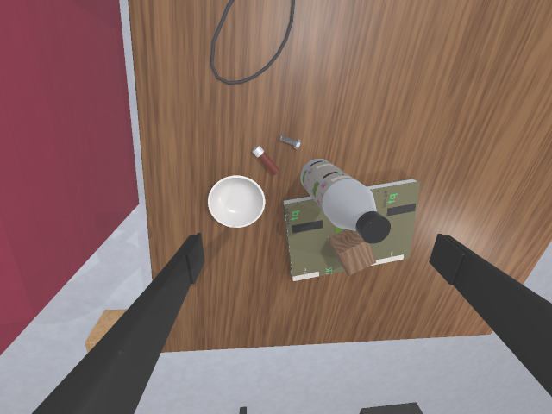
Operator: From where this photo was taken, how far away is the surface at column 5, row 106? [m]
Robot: I'd estimate 0.460 m.
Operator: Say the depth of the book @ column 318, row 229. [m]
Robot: I'd say 0.426 m.
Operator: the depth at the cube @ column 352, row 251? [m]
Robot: It's about 0.390 m away.
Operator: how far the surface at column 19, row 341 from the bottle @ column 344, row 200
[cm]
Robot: Roughly 205.3 cm in a straight line.
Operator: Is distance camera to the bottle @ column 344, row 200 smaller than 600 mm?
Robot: yes
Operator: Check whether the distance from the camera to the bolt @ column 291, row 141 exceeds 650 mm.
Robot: no
